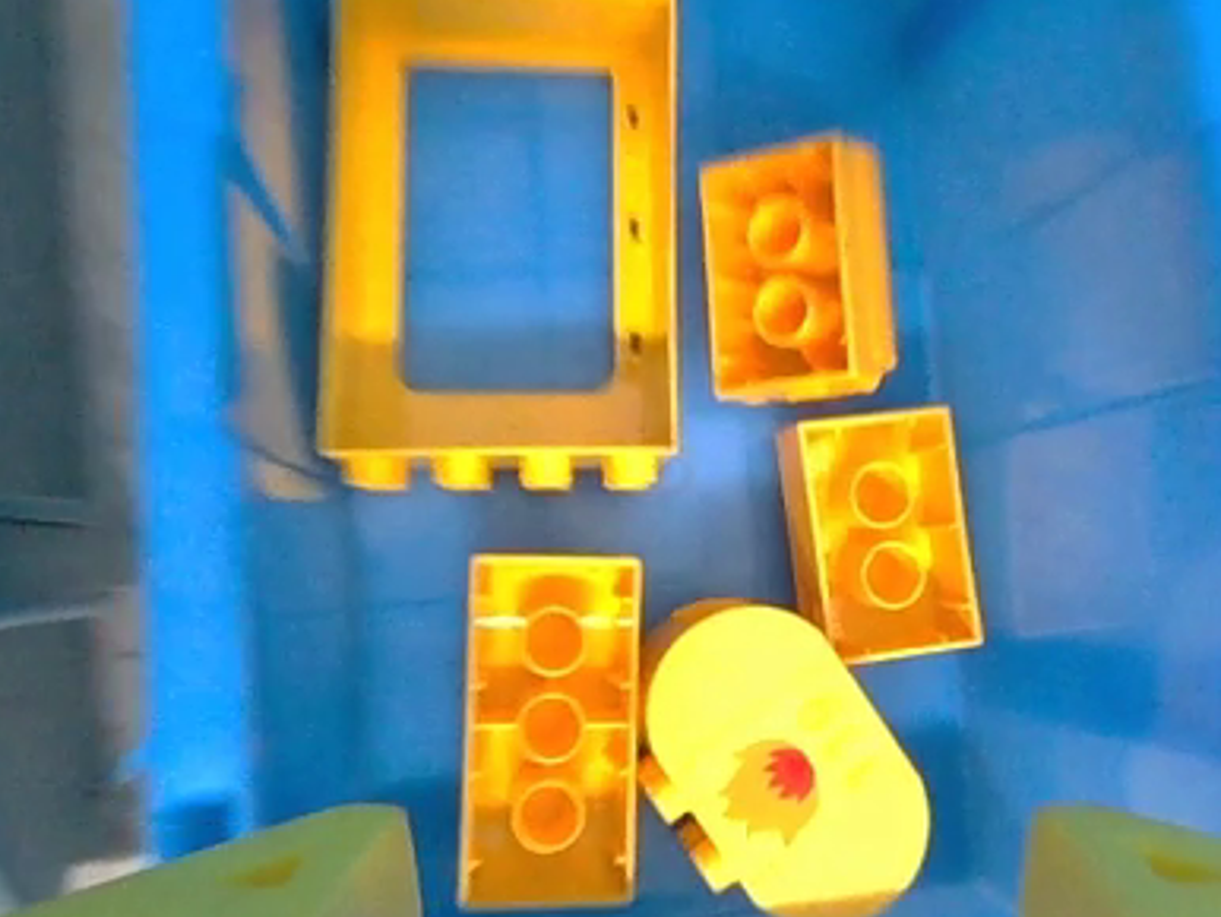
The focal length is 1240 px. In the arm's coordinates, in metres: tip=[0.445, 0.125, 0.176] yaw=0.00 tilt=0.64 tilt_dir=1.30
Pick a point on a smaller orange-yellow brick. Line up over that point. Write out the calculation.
Smaller orange-yellow brick: at (551, 678)
Where the gripper would land: (570, 708)
Error right in the picture ≈ -0.004 m
Error up in the picture ≈ 0.005 m
Picture right, in the arm's axes = (cos(yaw), sin(yaw)) = (cos(0.00), sin(0.00)) = (1.000, 0.000)
Picture up, in the arm's axes = (-sin(yaw), cos(yaw)) = (0.000, 1.000)
Move = error right · picture right + error up · picture up = -0.004 · (1.000, 0.000) + 0.005 · (0.000, 1.000) = (-0.004, 0.005) m
Goal = tip + move = (0.445, 0.125) + (-0.004, 0.005) = (0.441, 0.130) m
Length of the move = √((-0.004)² + 0.005²) = 0.006 m
Lined up to begin with (within 0.02 m)? 0.006 < 0.02, so yes
